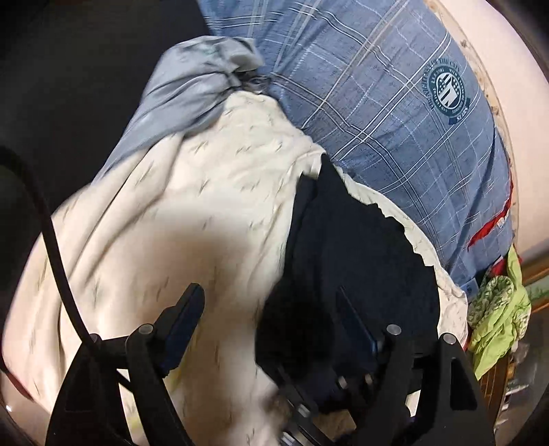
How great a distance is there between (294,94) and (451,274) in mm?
815

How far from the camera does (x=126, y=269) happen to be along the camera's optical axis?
0.123m

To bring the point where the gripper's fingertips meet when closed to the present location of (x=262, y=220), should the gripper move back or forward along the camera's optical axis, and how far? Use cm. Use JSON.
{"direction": "forward", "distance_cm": 7.5}

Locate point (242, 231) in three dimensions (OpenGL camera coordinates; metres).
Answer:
(-0.026, -0.003, -0.188)

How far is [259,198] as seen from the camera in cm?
21.3

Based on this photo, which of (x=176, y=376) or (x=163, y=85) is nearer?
(x=176, y=376)

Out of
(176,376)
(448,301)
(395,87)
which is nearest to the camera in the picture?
(176,376)

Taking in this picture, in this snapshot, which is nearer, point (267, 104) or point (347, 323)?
point (347, 323)

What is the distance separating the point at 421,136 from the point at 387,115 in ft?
0.328

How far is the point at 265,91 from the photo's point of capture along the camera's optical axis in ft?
1.036

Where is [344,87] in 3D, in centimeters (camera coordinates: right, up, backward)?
(12.5, 24.3, -29.7)

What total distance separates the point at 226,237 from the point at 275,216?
0.061 metres

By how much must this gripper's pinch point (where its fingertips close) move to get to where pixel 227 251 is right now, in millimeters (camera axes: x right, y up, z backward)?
(-36, 15, -42)

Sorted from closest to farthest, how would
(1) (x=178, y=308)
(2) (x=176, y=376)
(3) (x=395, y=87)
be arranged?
(1) (x=178, y=308), (2) (x=176, y=376), (3) (x=395, y=87)

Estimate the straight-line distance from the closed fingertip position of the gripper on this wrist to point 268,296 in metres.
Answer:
0.053

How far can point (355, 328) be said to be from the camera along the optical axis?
3.29 inches

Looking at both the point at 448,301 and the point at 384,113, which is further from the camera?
the point at 448,301

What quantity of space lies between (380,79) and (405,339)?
15.77 inches

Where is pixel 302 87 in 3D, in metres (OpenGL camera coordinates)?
(0.051, 0.239, -0.305)

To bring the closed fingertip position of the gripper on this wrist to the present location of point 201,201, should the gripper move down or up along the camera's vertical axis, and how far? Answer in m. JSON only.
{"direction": "up", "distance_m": 0.058}

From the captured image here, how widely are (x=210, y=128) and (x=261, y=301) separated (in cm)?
18.2

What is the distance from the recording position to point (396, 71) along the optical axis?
259 mm

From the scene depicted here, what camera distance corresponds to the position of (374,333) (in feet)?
0.235

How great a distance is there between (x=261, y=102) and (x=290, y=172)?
0.149 metres

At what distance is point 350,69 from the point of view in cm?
27.2

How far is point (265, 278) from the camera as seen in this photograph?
0.183m

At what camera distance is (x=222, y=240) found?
0.568ft
